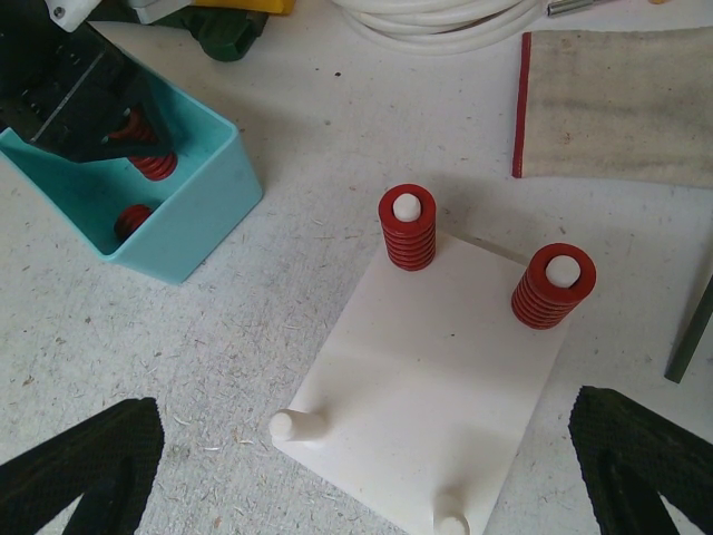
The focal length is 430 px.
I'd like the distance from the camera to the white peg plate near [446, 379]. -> Roughly 24.0 cm
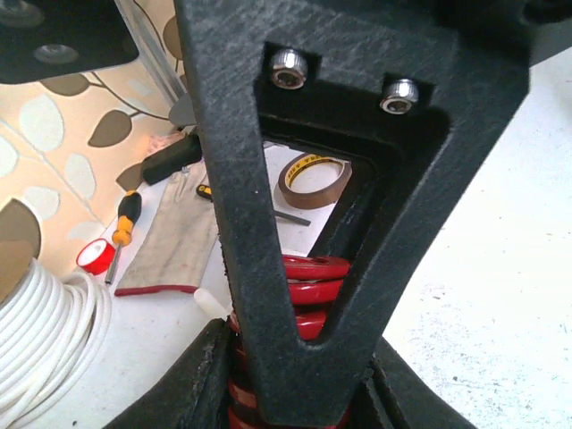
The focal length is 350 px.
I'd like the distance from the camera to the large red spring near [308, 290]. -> Roughly 7.4 cm
